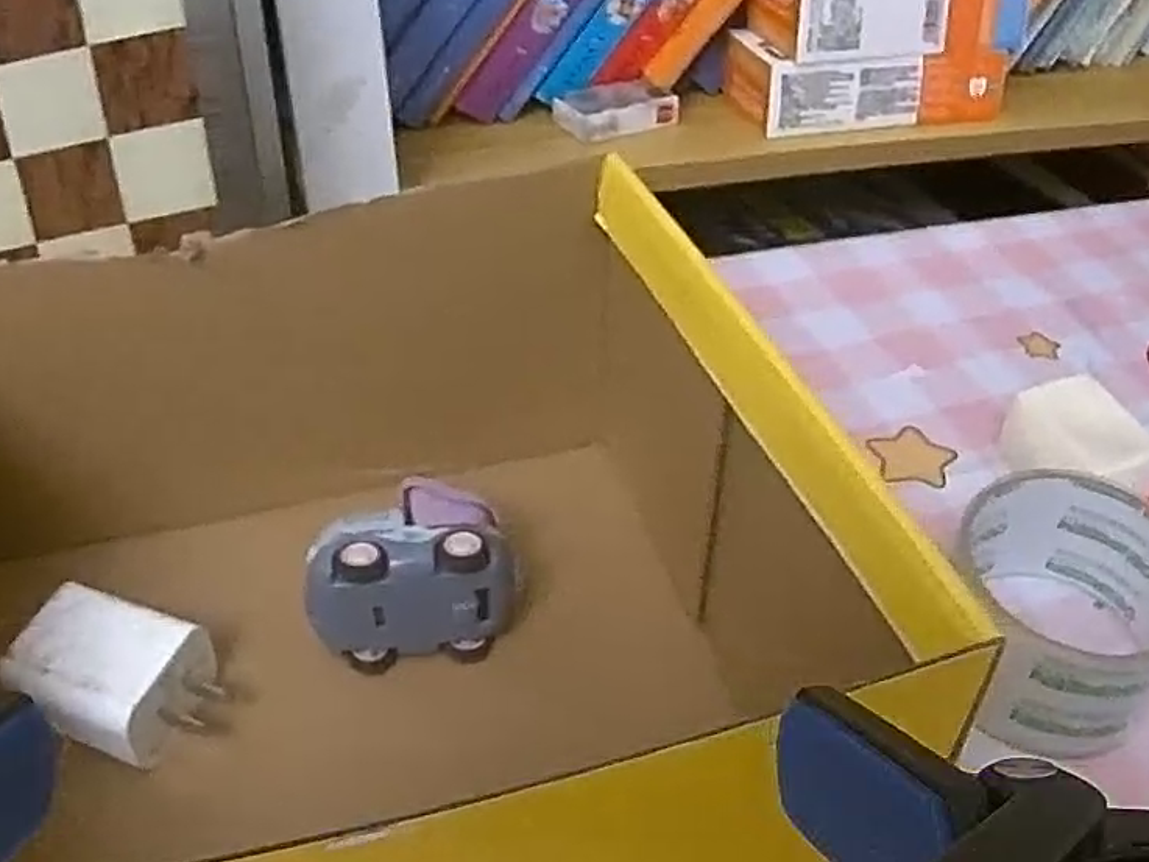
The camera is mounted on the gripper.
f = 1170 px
Operator: If you removed whichever of the white block near [1062, 423] or the white charger plug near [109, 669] is further left in the image, which would remain?
Robot: the white block
Operator: If this image were shown on a transparent display and viewed from its front, is the white charger plug to the right or left of the white block near [1062, 423]?
Robot: left
Operator: Which of the white charger plug or the white block near [1062, 423] leaves more empty space between itself and the bottom of the image?
Robot: the white block
